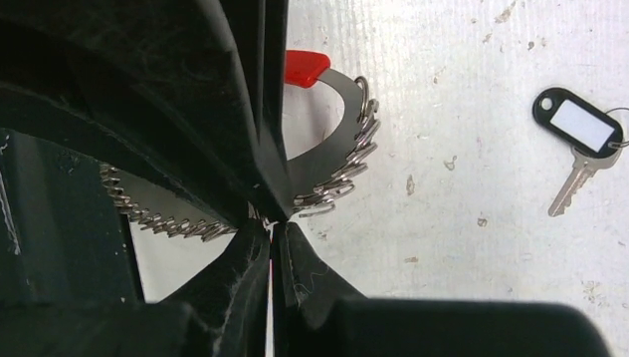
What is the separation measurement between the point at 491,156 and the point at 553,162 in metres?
0.034

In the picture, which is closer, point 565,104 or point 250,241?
point 250,241

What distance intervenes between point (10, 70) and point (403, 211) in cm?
20.7

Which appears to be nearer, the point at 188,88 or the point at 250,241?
the point at 188,88

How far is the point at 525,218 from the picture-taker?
0.803ft

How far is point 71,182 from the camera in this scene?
0.229 m

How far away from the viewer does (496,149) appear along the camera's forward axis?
0.237 m

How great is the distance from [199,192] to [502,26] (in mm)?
187

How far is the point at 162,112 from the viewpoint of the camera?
0.084 metres

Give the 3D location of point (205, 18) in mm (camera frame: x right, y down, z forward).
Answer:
(-15, -22, 59)

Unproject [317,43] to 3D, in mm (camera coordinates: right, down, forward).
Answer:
(1, -69, 222)

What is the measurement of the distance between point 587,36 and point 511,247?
0.379ft

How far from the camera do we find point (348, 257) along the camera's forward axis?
245 millimetres

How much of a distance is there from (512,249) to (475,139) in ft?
0.217

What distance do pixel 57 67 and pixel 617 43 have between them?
25.9cm

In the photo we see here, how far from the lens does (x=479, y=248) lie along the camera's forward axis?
24.7 cm

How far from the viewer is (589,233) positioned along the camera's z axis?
0.248 metres

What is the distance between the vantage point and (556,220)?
0.246m

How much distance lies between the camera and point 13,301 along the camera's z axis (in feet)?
0.785

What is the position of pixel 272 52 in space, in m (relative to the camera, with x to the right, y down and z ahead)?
(-0.012, -0.036, 0.121)

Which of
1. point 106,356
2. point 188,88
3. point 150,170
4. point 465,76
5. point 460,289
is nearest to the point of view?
point 106,356

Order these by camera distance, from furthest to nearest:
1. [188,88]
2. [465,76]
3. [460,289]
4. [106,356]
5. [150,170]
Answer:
[460,289]
[465,76]
[150,170]
[188,88]
[106,356]

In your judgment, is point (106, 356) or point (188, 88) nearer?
point (106, 356)
